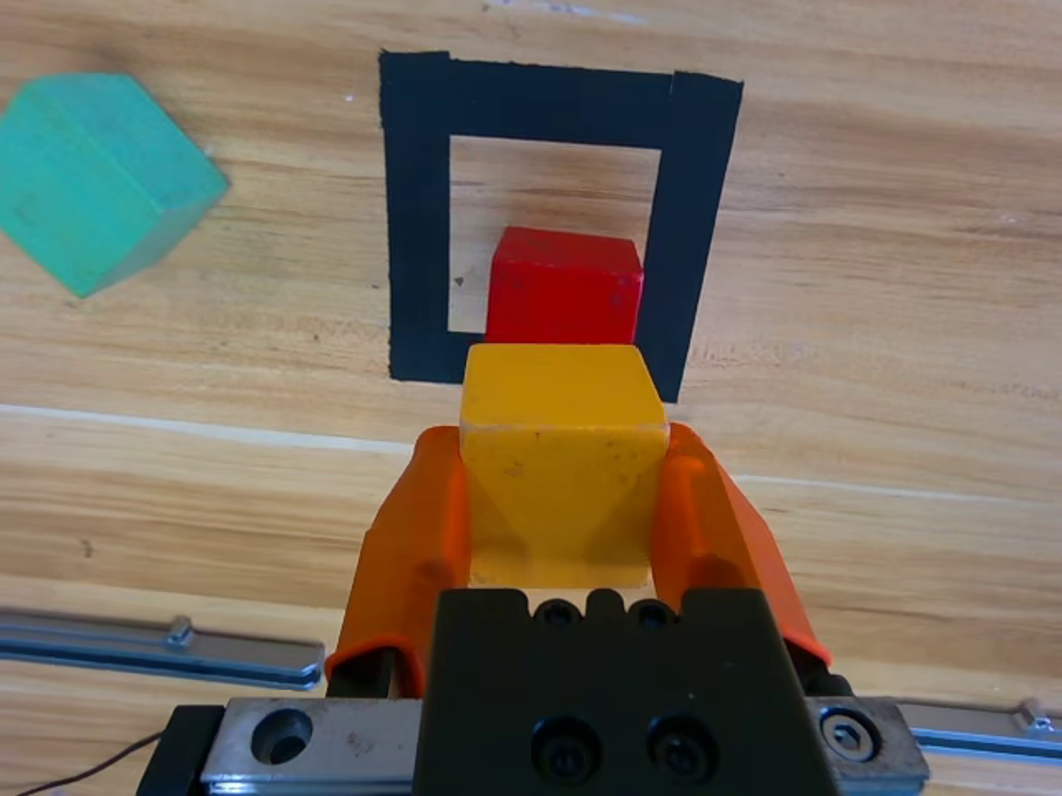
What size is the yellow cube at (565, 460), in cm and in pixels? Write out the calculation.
Physical size ≈ 5.3 cm
Edge pixels: (565, 345), (565, 586)
Apparent size = 586 − 345 = 241 px
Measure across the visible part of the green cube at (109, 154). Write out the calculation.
Physical size ≈ 5.5 cm
Edge pixels: (19, 245), (159, 105)
Apparent size = √((159 − 19)² + (245 − 105)²) = 198 px
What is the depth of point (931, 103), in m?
0.179
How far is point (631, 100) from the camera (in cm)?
18.4
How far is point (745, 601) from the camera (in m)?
0.081
